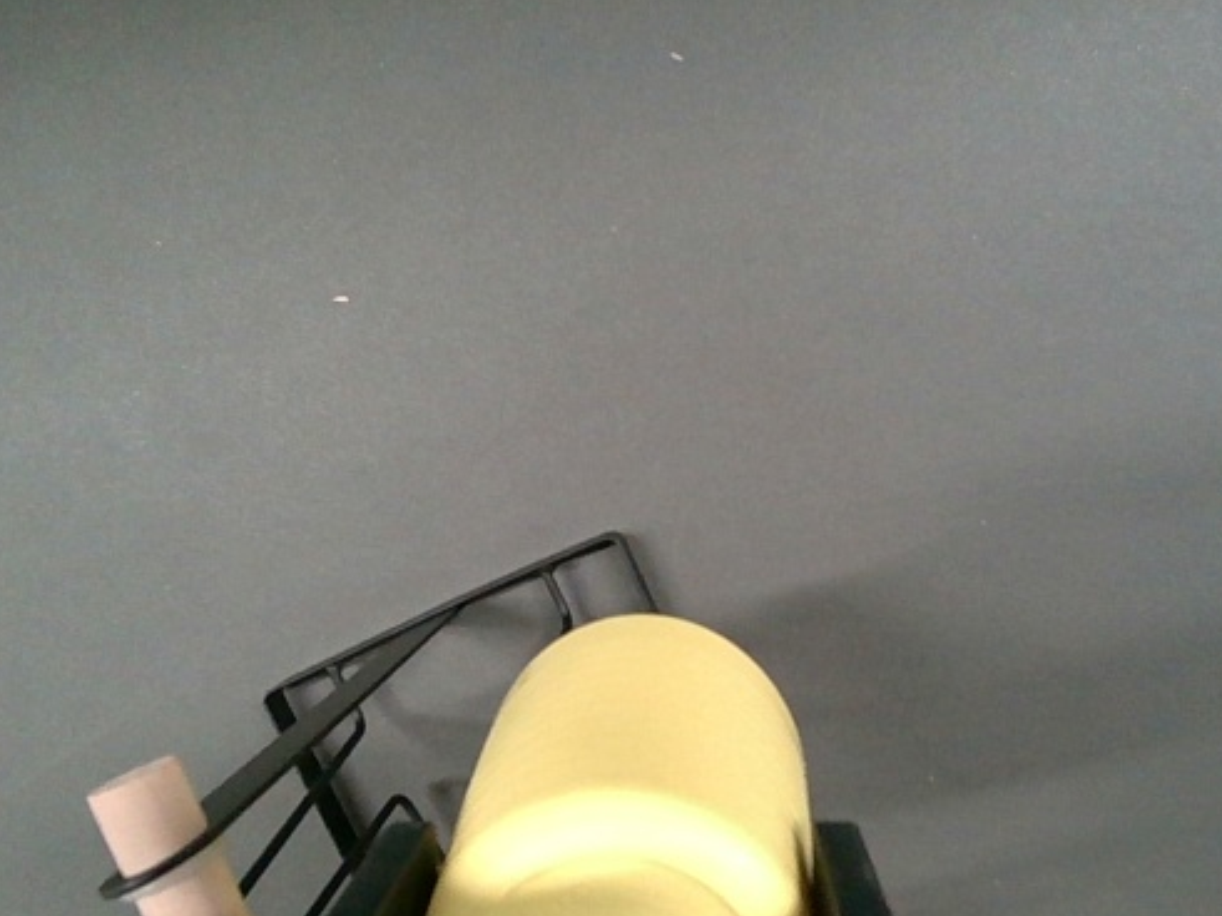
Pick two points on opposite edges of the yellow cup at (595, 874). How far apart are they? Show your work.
Real size: about 5.1 cm
Edges: (441, 874), (807, 874)
Size in the image = 807 - 441 = 366 px
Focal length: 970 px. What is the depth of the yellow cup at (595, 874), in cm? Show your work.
Distance from the camera = focal length * real size / size in the image = 970 * 5.1 / 366 = 13.5 cm
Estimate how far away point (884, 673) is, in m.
0.324
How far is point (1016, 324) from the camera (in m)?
0.307
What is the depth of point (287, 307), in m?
0.314
